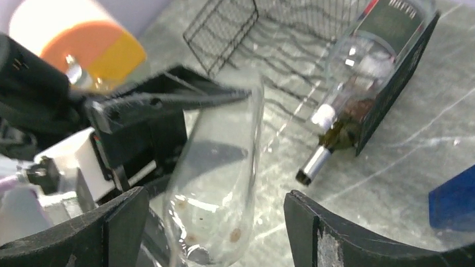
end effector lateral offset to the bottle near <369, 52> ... 0.193 m right
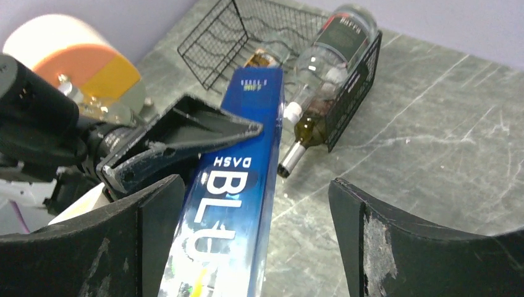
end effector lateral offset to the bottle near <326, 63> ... 0.100 m right
